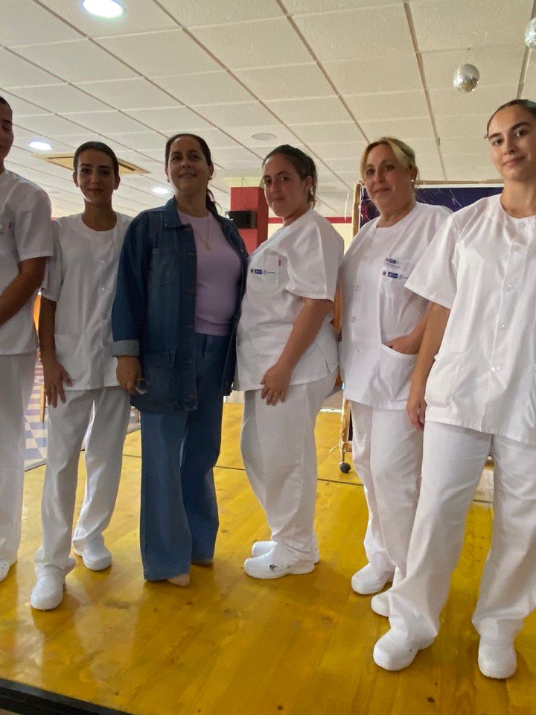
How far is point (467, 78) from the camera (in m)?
3.91
